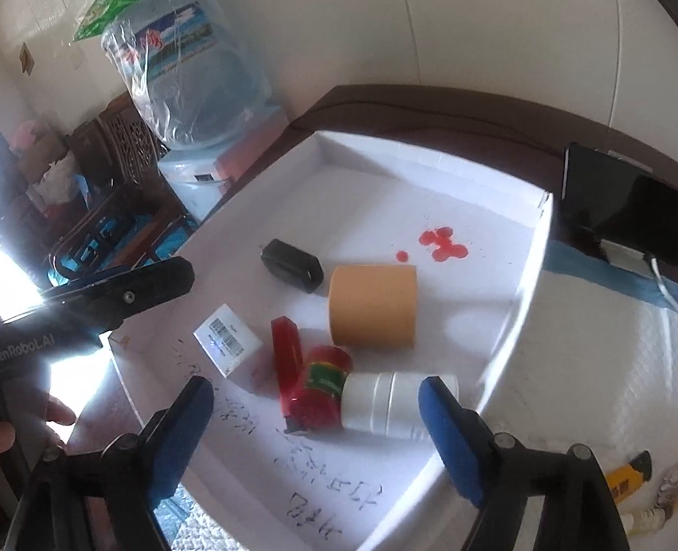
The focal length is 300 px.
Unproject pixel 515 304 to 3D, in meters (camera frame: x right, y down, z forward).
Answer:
(0.112, 0.016, 0.167)

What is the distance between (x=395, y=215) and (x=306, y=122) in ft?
0.802

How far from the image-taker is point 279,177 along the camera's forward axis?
265mm

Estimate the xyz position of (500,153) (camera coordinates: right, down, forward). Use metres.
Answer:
(0.174, -0.132, 0.270)

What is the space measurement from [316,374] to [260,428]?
51mm

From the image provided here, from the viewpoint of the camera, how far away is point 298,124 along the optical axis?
395mm

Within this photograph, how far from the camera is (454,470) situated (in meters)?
0.073

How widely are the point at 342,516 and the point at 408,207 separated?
0.226 m

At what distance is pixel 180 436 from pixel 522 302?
6.92 inches

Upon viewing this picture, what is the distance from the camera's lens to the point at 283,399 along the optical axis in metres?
0.149

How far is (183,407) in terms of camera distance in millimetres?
82

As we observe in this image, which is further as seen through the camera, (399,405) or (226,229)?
(226,229)

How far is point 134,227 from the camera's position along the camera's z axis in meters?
1.016

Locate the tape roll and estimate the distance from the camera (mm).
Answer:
[373,305], 149 mm

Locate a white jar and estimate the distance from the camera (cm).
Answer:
(392, 401), 12.9 cm

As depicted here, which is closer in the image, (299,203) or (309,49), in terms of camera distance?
(299,203)

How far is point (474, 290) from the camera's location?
0.179 metres

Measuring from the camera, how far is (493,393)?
0.384 feet

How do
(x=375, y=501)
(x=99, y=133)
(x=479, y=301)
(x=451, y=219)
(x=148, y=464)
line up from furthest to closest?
(x=99, y=133)
(x=451, y=219)
(x=479, y=301)
(x=375, y=501)
(x=148, y=464)

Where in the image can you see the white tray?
(522, 278)
